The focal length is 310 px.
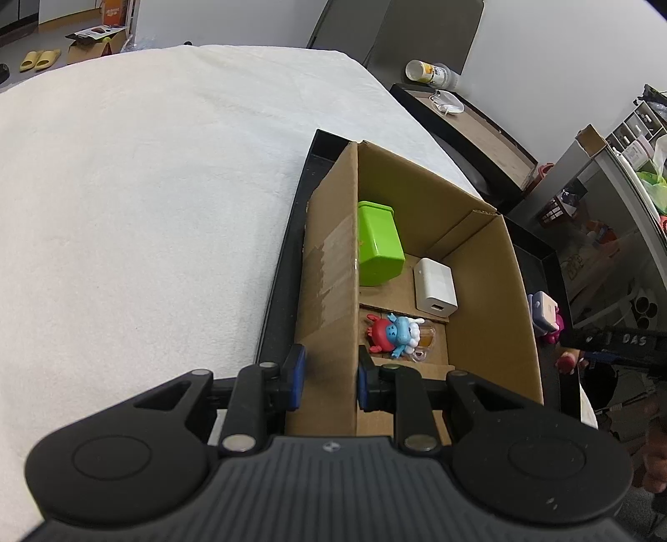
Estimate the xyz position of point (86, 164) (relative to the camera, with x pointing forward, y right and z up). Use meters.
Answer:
(0.216, -0.236, 0.111)

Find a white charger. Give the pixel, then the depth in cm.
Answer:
(436, 284), 26.2 cm

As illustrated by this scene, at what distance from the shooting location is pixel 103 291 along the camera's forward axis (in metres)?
0.179

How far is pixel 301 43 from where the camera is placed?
126.2cm

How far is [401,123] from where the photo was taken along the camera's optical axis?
1.499ft

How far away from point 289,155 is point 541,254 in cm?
40.1

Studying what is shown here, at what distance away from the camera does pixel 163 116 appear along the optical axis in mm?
280

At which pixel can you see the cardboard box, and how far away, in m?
(480, 292), 0.244 m

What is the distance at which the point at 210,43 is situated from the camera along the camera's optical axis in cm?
103.5

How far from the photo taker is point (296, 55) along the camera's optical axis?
46.5 cm

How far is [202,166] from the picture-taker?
10.47 inches

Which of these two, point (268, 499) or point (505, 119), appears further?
point (505, 119)

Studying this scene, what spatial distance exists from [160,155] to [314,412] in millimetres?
270

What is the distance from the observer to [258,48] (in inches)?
17.26

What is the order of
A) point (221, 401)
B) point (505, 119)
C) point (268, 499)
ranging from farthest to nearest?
1. point (505, 119)
2. point (221, 401)
3. point (268, 499)

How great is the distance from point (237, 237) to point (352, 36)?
3.083 ft

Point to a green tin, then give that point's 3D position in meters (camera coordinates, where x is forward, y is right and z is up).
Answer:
[377,246], at (0.217, 0.033, 0.023)

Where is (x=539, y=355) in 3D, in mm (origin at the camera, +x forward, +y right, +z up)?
(325, 267, -98)

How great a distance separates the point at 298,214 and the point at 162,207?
0.387 ft

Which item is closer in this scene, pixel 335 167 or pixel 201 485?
pixel 201 485
